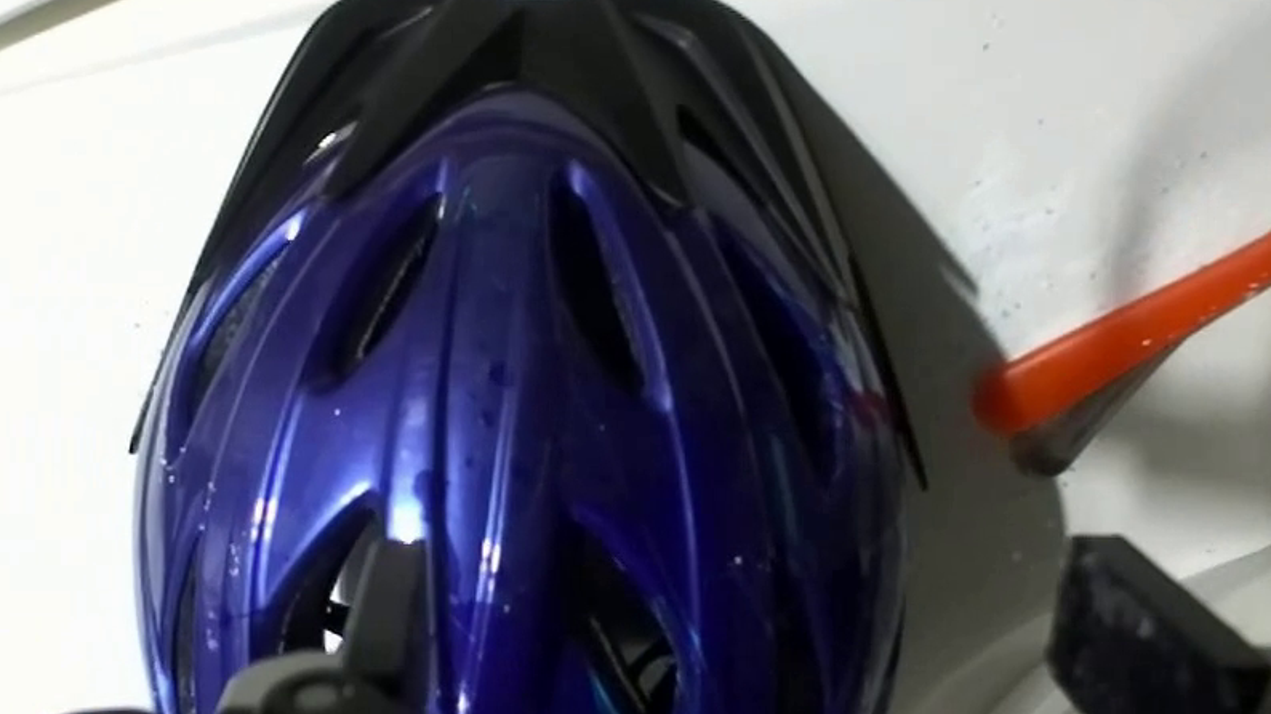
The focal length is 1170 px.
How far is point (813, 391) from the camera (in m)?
0.277
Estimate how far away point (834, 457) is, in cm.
27.5
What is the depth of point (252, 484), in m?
0.259
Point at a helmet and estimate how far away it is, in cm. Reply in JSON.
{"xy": [517, 362], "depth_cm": 24.2}
